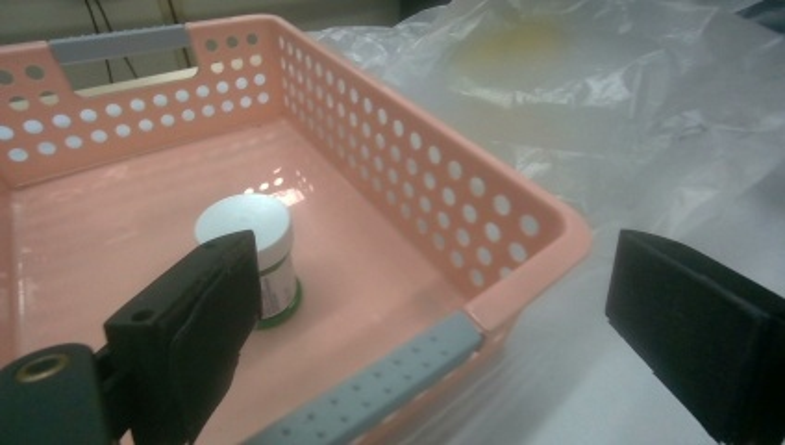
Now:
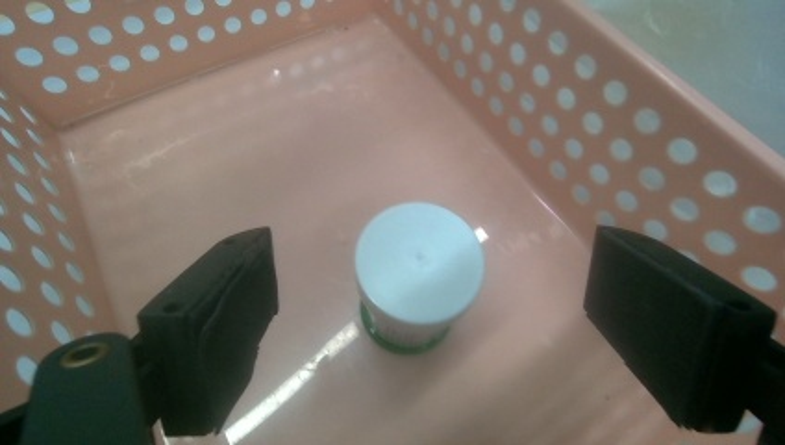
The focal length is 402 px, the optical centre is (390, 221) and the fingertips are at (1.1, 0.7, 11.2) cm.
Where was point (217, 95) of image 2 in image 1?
[148, 167]
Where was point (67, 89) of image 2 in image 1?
[27, 159]
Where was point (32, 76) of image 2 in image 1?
[1, 147]
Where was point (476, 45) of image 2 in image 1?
[355, 139]
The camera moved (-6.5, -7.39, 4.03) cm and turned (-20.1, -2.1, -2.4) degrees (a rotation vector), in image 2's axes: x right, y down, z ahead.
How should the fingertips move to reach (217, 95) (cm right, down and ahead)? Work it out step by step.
Same point in image 1: (148, 167)
Lens distortion: small
Without the rotation = (148, 167) rotated by (20.1, 2.1, 2.4) degrees = (145, 1)
Disparity in y = 1 - 95 = -94 px
Pixels from centre = 1 - 221 = -220 px
Depth = (focal length * move down - pixels from centre * move ahead) / disparity = (402 * (-7.39) - (-220) * 4.03) / (-94) = (-2970.78 - (-886.6)) / (-94) = -2084.18 / (-94) = 22.2 cm
Right of the camera = (x - centre x) * depth / focal length = (217 - 390) * 22.2 / 402 = -9.6 cm
Down from the camera = (y - centre y) * depth / focal length = (95 - 221) * 22.2 / 402 = -7.0 cm
Offset = (right, down, depth) - fingertips = (-9.6, -7.0, 22.2) - (1.1, 0.7, 11.2) = (-10.7, -7.7, 11.0) cm
Would closing now pinch that exact spot? no
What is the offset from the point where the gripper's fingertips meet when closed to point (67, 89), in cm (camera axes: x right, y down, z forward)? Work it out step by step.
Same point in image 1: (27, 159)
Lens distortion: small
Without the rotation = (27, 159) rotated by (20.1, 2.1, 2.4) degrees = (14, -13)
Disparity in y = -13 - 89 = -102 px
Pixels from centre = -13 - 221 = -234 px
Depth = (focal length * move down - pixels from centre * move ahead) / disparity = (402 * (-7.39) - (-234) * 4.03) / (-102) = (-2970.78 - (-943.02)) / (-102) = -2027.76 / (-102) = 19.9 cm
Right of the camera: about -16.2 cm
Down from the camera: about -6.6 cm
Offset = (right, down, depth) - fingertips = (-16.2, -6.6, 19.9) - (1.1, 0.7, 11.2) = (-17.3, -7.3, 8.7) cm
Would closing now pinch that exact spot? no
